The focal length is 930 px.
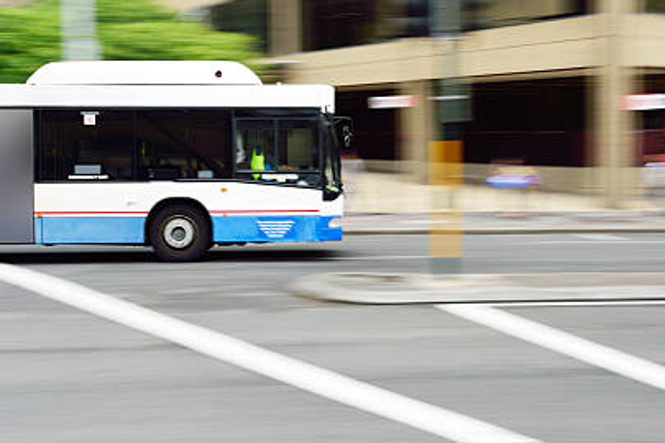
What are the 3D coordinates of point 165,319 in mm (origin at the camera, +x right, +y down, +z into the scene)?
(-1756, 1023, 9775)

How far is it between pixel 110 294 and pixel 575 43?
19.4 meters

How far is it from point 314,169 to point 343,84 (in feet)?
76.2

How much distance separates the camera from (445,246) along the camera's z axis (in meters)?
13.1

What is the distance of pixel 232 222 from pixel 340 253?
90.7 inches

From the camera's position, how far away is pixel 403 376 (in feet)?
24.5

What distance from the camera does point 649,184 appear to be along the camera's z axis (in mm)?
24488

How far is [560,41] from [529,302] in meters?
18.4

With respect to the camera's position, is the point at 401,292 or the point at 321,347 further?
the point at 401,292

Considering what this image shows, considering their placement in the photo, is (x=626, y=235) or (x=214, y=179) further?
(x=626, y=235)

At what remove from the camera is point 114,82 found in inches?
571

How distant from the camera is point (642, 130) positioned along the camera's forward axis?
2748 cm

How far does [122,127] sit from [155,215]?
147 centimetres

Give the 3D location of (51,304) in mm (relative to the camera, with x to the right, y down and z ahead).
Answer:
(-3189, 940, 10584)

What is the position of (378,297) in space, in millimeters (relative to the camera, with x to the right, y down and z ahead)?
(519, 861, 10522)

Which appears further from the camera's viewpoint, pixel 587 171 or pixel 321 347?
pixel 587 171

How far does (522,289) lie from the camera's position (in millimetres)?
11006

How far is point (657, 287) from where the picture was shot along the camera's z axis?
1115 centimetres

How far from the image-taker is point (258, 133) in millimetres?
14608

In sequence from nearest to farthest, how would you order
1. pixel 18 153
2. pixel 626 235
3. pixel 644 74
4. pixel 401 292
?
1. pixel 401 292
2. pixel 18 153
3. pixel 626 235
4. pixel 644 74

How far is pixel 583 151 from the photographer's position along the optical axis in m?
28.6

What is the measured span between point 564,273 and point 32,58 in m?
18.1

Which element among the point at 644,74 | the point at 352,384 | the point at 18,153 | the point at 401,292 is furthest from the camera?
the point at 644,74
